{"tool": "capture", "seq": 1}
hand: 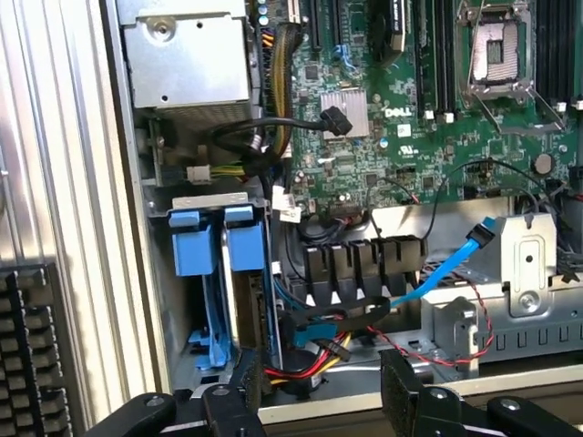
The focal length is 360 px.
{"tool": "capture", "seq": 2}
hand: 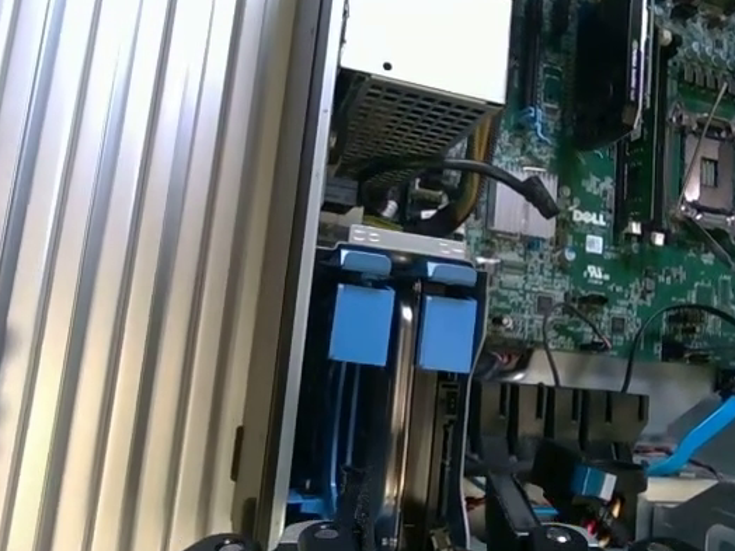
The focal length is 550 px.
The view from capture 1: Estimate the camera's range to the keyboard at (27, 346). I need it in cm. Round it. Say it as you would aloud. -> Thirty-four centimetres
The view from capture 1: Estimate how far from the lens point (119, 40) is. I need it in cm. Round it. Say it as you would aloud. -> Nineteen centimetres
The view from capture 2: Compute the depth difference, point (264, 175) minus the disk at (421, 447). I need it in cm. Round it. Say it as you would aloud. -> Fifteen centimetres
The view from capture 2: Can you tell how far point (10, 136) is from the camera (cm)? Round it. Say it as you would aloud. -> Thirty-two centimetres
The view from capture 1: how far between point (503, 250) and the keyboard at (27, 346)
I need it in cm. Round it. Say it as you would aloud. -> Forty-four centimetres
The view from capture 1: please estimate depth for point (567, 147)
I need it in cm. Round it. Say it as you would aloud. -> Thirty-seven centimetres
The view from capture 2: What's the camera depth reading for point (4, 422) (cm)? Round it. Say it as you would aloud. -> Thirty centimetres
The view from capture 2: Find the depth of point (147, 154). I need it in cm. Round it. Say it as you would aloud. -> Thirty-four centimetres
